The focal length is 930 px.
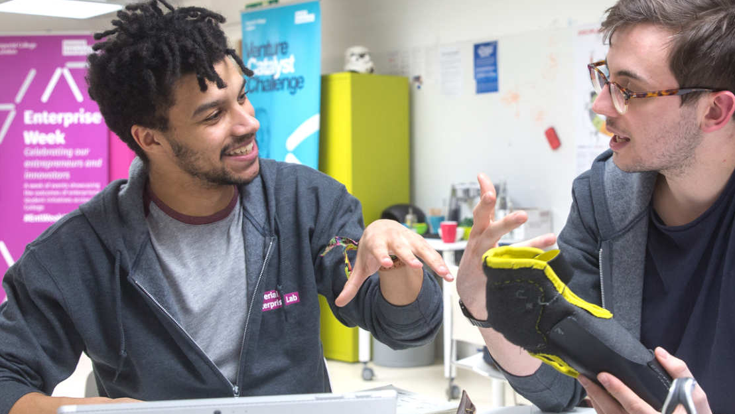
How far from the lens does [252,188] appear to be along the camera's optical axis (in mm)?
1920

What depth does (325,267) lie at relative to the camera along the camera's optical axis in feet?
6.18

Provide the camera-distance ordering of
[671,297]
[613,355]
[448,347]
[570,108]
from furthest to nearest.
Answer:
1. [570,108]
2. [448,347]
3. [671,297]
4. [613,355]

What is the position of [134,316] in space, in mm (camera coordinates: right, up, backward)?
(-437, -208, -1786)

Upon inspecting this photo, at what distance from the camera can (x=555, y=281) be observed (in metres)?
1.19

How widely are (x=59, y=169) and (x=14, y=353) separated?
19.7 feet

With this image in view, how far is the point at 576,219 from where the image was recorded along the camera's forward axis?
1.79 metres

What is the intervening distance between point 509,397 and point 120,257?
2.58m

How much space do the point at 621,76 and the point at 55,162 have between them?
255 inches

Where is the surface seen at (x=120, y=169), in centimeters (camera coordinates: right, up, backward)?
(-193, 29, -753)

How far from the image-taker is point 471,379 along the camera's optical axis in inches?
214

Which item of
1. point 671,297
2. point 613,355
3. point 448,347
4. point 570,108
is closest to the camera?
point 613,355

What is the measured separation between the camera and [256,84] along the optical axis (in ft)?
21.9

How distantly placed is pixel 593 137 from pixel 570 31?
651mm

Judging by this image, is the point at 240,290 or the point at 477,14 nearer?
the point at 240,290

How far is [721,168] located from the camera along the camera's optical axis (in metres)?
1.61

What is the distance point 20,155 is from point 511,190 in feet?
13.0

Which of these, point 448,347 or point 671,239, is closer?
point 671,239

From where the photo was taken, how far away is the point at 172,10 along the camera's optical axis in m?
1.92

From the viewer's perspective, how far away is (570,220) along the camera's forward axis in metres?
1.81

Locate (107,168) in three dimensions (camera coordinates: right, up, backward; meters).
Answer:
(-2.02, 0.30, -7.45)

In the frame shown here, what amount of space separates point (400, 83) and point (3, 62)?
127 inches

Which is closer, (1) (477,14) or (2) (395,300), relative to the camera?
(2) (395,300)
